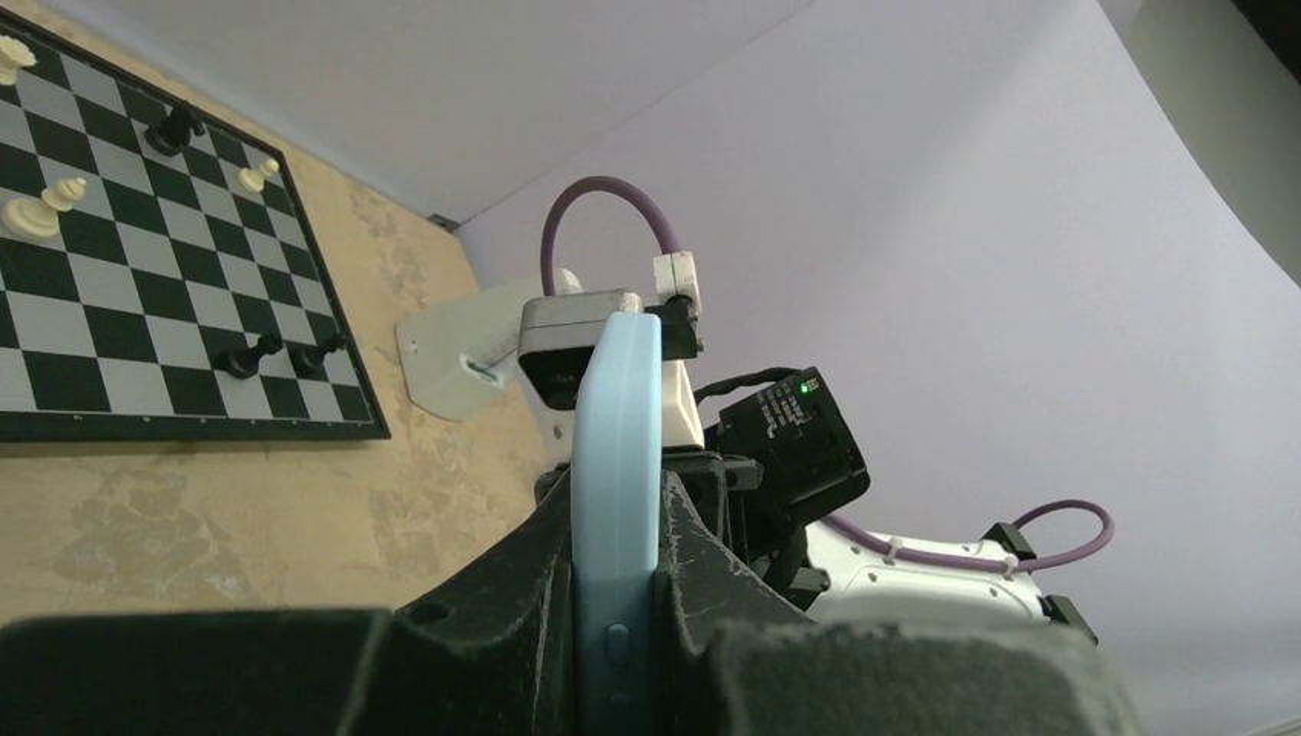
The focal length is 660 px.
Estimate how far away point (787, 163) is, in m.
0.92
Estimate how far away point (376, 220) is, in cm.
80.0
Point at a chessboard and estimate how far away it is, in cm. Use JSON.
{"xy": [178, 269], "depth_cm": 45.4}
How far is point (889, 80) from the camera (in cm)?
89.7
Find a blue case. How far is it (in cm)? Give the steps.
Location: (620, 413)
Endpoints: (573, 523), (659, 525)
Size in pixels = sqrt((659 - 573)^2 + (525 - 523)^2) = 86 px
True size ≈ 1.2 cm
Distance from the camera = focal length * true size / size in pixels = 660 * 1.2 / 86 = 9.2 cm
